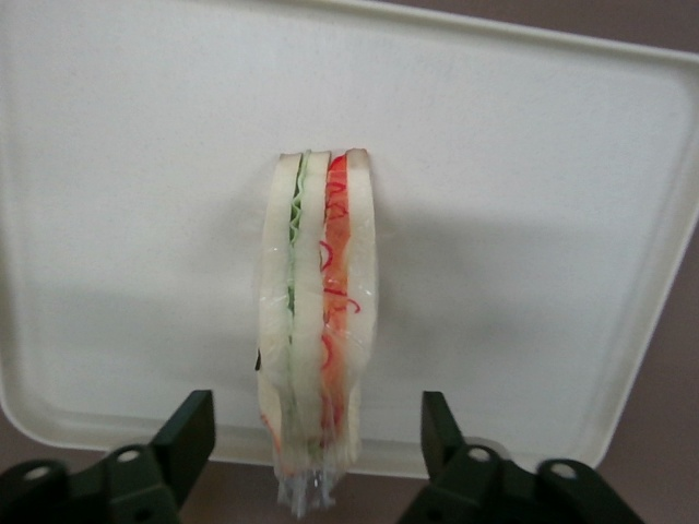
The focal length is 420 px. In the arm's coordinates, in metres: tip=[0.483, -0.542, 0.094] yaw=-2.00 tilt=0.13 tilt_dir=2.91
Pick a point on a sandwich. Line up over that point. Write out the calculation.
Sandwich: at (317, 328)
Spot straight below the gripper: (321, 398)
Error right in the picture ≈ -0.001 m
Error up in the picture ≈ 0.027 m
Picture right, in the arm's axes = (cos(yaw), sin(yaw)) = (cos(-2.00), sin(-2.00)) = (-0.416, -0.909)
Picture up, in the arm's axes = (-sin(yaw), cos(yaw)) = (0.909, -0.416)
Move = error right × picture right + error up × picture up = -0.001 × (-0.416, -0.909) + 0.027 × (0.909, -0.416) = (0.025, -0.010) m
Goal = tip + move = (0.483, -0.542) + (0.025, -0.010) = (0.508, -0.552) m
Distance to move = √(0.025² + (-0.010)²) = 0.027 m
Lined up already (within 0.02 m)? 0.027 ≥ 0.02, so no
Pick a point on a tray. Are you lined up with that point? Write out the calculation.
Tray: at (524, 164)
Spot straight below the gripper: (321, 398)
Error right in the picture ≈ 0.109 m
Error up in the picture ≈ 0.084 m
Picture right, in the arm's axes = (cos(yaw), sin(yaw)) = (cos(-2.00), sin(-2.00)) = (-0.416, -0.909)
Picture up, in the arm's axes = (-sin(yaw), cos(yaw)) = (0.909, -0.416)
Move = error right × picture right + error up × picture up = 0.109 × (-0.416, -0.909) + 0.084 × (0.909, -0.416) = (0.031, -0.134) m
Goal = tip + move = (0.483, -0.542) + (0.031, -0.134) = (0.514, -0.676) m
Distance to move = √(0.031² + (-0.134)²) = 0.138 m
Lined up (within 0.02 m)? 0.138 ≥ 0.02, so no
